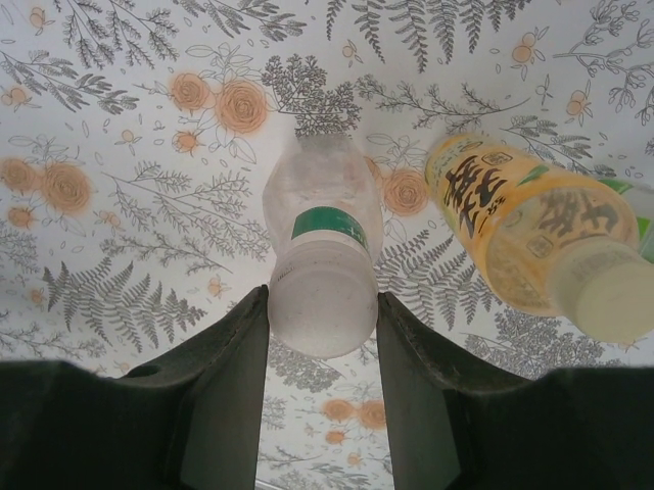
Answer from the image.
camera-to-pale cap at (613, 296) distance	12.4 cm
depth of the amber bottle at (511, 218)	15.9 cm
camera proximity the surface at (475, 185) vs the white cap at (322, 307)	the white cap at (322, 307)
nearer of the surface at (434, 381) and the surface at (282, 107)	the surface at (434, 381)
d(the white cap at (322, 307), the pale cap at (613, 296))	9.2 cm
